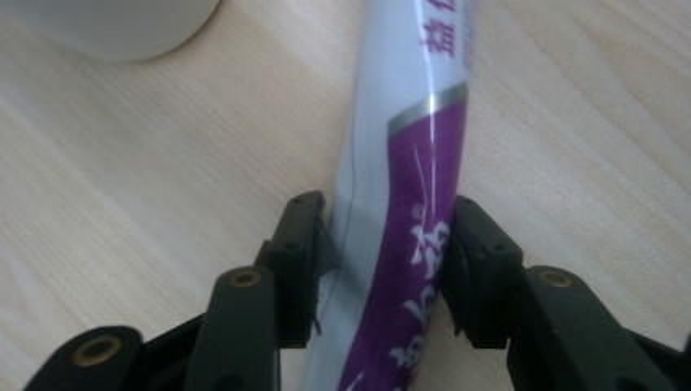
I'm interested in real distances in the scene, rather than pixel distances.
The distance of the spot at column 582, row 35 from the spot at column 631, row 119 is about 30mm.
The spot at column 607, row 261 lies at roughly 108mm from the camera.
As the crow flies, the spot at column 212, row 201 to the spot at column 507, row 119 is 99mm.
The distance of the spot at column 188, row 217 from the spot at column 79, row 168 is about 43mm.
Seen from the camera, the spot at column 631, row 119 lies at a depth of 107mm.
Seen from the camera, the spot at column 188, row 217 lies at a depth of 120mm.
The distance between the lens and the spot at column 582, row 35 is 108mm.
